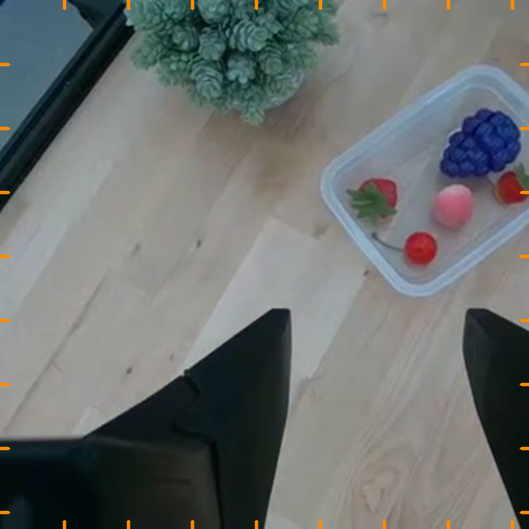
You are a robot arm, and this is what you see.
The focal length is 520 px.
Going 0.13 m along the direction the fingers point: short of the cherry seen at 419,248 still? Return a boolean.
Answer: True
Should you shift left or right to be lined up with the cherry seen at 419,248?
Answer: right
